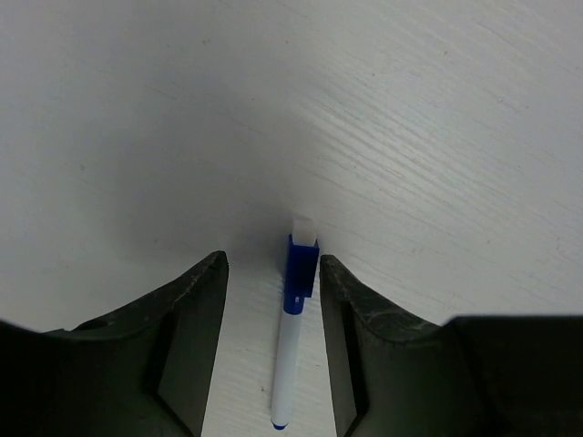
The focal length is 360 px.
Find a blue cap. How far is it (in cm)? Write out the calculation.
Position in the image: (302, 257)
Endpoints: (285, 273), (314, 276)
Apparent size = √((314 − 285)² + (276 − 273)²) = 29 px
Real size ≈ 1.2 cm
Depth = focal length × real size ÷ apparent size = 360 × 1.2 ÷ 29 = 14.9 cm
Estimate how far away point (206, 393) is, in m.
0.119
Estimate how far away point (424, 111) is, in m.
0.135
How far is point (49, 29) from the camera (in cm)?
12.2
